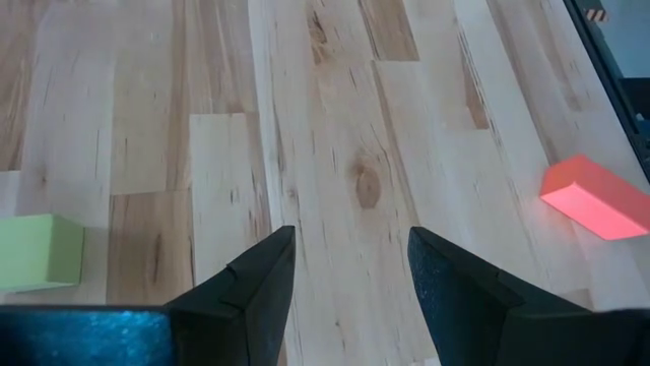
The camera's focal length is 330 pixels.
Depth to the green block near (x=39, y=252), please. Roughly is fine.

About 142 mm from the camera.

The spot at (x=201, y=224) vs the spot at (x=499, y=302), which is nearer the lens?

The spot at (x=499, y=302), I think.

How far away does the spot at (x=254, y=42) sit from the point where this was shot? Roughly is fine.

Depth: 234 mm.

what depth is the spot at (x=547, y=118) at
Roughly is fine.

270 mm from the camera.

What depth would a depth sensor at the camera report for the spot at (x=148, y=295)? Roughly is fine.

Maybe 170 mm.

